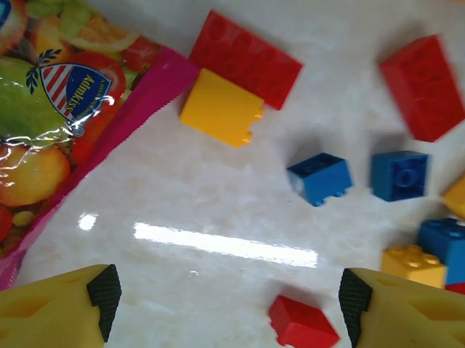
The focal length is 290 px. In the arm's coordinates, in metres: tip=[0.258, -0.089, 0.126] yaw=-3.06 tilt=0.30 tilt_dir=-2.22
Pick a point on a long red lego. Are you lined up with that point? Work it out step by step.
Long red lego: at (228, 50)
Where the gripper would land: (197, 188)
Error right in the image ≈ 0.017 m
Error up in the image ≈ 0.087 m
Image right, in the arm's axes = (cos(yaw), sin(yaw)) = (cos(-3.06), sin(-3.06)) = (-0.997, -0.082)
Image up, in the arm's axes = (-sin(yaw), cos(yaw)) = (0.082, -0.997)
Move = error right × image right + error up × image up = 0.017 × (-0.997, -0.082) + 0.087 × (0.082, -0.997) = (-0.010, -0.088) m
Goal = tip + move = (0.258, -0.089) + (-0.010, -0.088) = (0.248, -0.177) m
Distance to move = √((-0.010)² + (-0.088)²) = 0.089 m
Lined up (within 0.02 m)? 0.089 ≥ 0.02, so no
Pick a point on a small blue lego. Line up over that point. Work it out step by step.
Small blue lego: at (318, 177)
Where the gripper would land: (197, 188)
Error right in the image ≈ 0.073 m
Error up in the image ≈ 0.012 m
Image right, in the arm's axes = (cos(yaw), sin(yaw)) = (cos(-3.06), sin(-3.06)) = (-0.997, -0.082)
Image up, in the arm's axes = (-sin(yaw), cos(yaw)) = (0.082, -0.997)
Move = error right × image right + error up × image up = 0.073 × (-0.997, -0.082) + 0.012 × (0.082, -0.997) = (-0.072, -0.018) m
Goal = tip + move = (0.258, -0.089) + (-0.072, -0.018) = (0.186, -0.107) m
Distance to move = √((-0.072)² + (-0.018)²) = 0.074 m
Lined up before moving (within 0.02 m)? 0.074 ≥ 0.02, so no
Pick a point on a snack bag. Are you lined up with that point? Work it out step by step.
Snack bag: at (83, 80)
Where the gripper would land: (197, 188)
Error right in the image ≈ -0.059 m
Error up in the image ≈ 0.069 m
Image right, in the arm's axes = (cos(yaw), sin(yaw)) = (cos(-3.06), sin(-3.06)) = (-0.997, -0.082)
Image up, in the arm's axes = (-sin(yaw), cos(yaw)) = (0.082, -0.997)
Move = error right × image right + error up × image up = -0.059 × (-0.997, -0.082) + 0.069 × (0.082, -0.997) = (0.064, -0.064) m
Goal = tip + move = (0.258, -0.089) + (0.064, -0.064) = (0.322, -0.153) m
Distance to move = √(0.064² + (-0.064)²) = 0.091 m
Lined up (within 0.02 m)? 0.091 ≥ 0.02, so no
